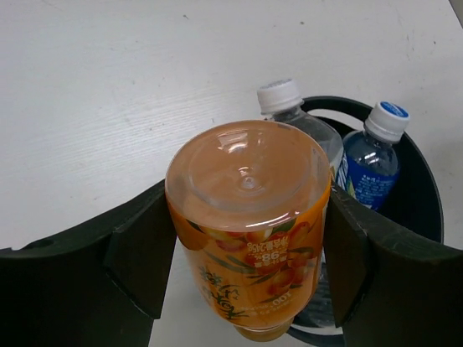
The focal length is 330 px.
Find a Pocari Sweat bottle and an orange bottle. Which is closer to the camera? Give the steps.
Pocari Sweat bottle: pixel (371, 178), depth ≈ 26.9 cm
Orange bottle: pixel (248, 183), depth ≈ 12.4 cm
Depths: 12.4 < 26.9
Closer: orange bottle
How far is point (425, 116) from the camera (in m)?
0.625
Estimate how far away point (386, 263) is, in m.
0.067
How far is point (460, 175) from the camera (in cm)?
61.7
